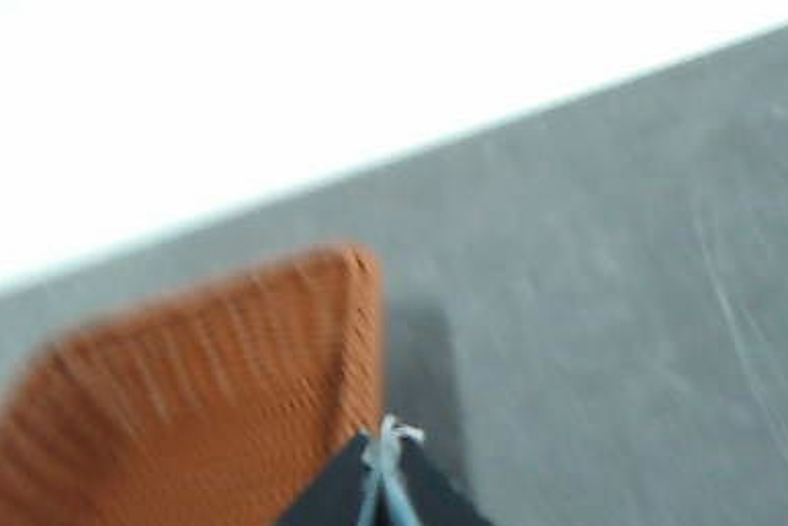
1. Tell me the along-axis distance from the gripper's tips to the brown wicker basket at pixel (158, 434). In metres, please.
approximately 0.300m
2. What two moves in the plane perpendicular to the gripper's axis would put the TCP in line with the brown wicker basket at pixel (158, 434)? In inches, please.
left: 4.7in and down: 7.0in
